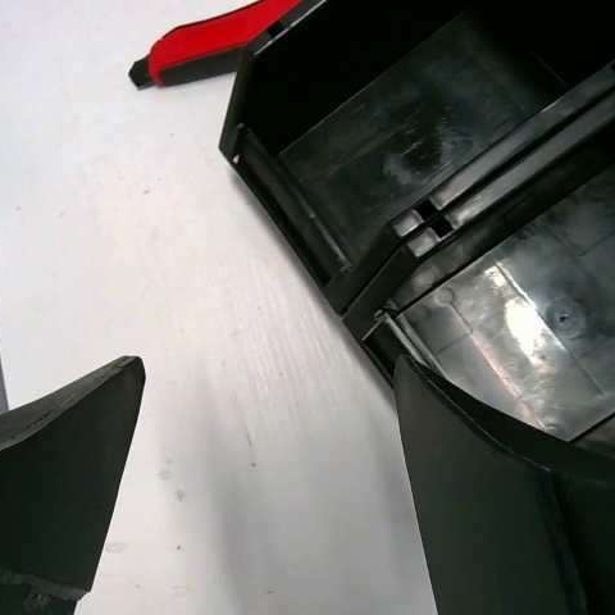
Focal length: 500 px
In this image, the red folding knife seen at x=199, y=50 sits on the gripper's left.
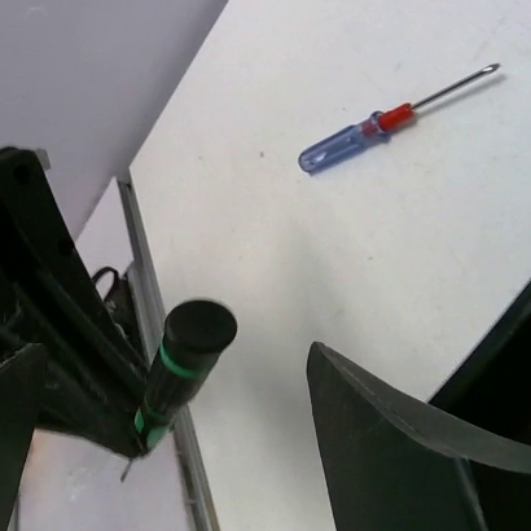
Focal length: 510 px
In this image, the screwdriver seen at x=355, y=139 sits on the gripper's right.
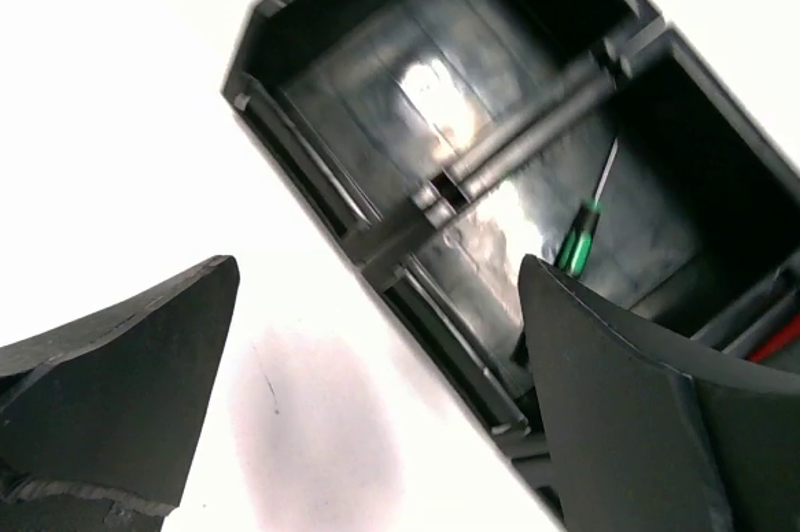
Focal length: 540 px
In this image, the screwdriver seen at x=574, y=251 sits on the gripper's right.
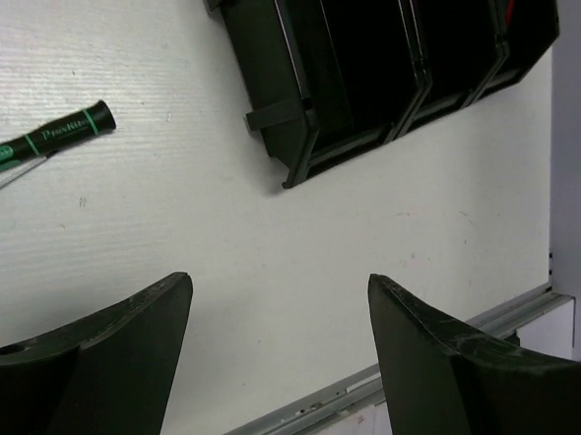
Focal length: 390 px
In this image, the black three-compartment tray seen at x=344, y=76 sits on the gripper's right.
